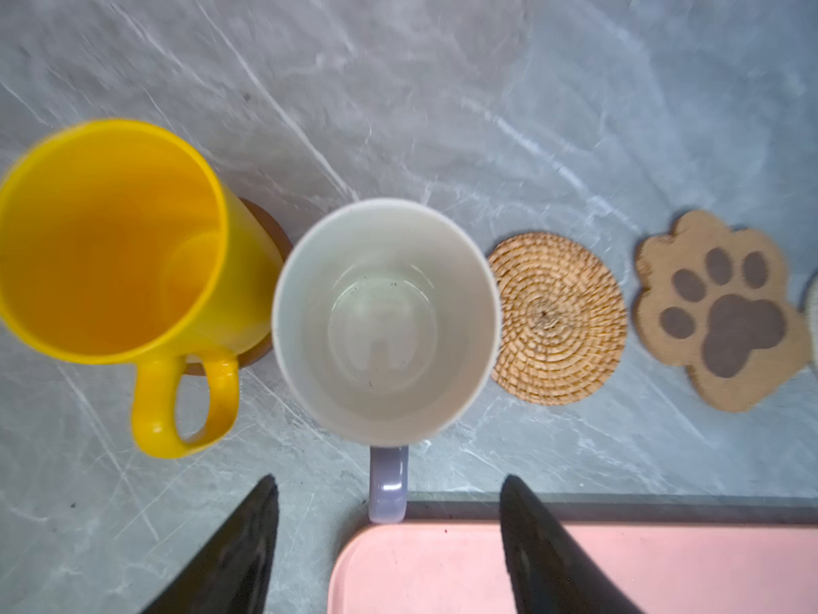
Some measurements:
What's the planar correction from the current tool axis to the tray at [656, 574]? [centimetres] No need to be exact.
16 cm to the right, then 14 cm down
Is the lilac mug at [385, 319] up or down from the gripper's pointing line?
down
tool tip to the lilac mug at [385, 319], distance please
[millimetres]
134 mm
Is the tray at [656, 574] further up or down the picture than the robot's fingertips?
down
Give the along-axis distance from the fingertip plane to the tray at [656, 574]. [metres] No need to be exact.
0.05 m
